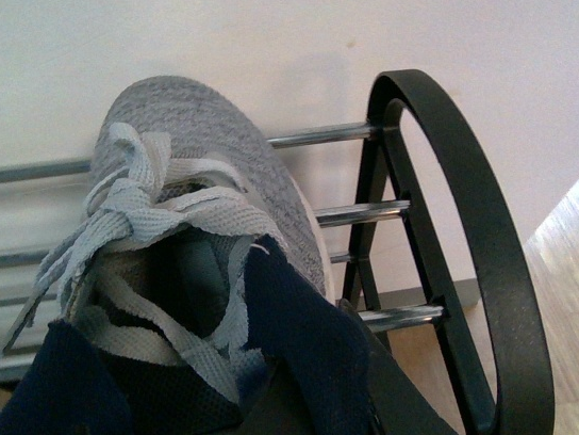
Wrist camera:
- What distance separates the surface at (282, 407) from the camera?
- approximately 6.4 centimeters
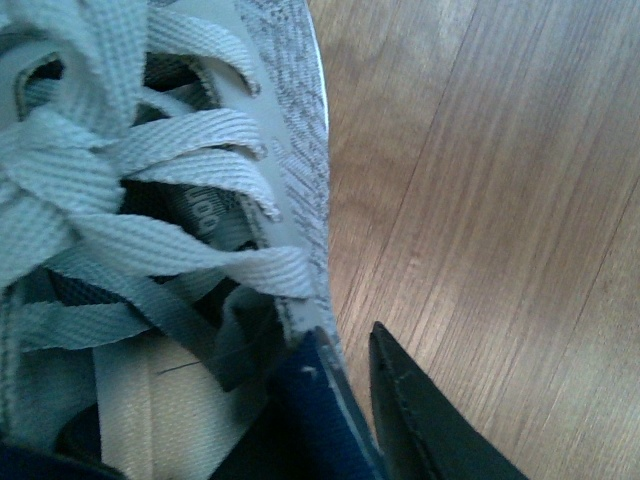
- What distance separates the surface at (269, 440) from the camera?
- approximately 6.2 centimeters
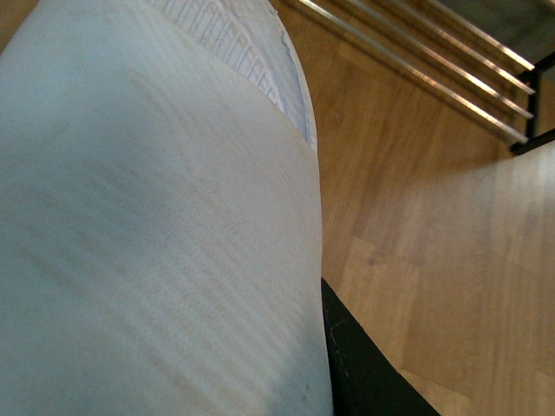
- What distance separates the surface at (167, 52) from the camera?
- approximately 7.0 centimeters
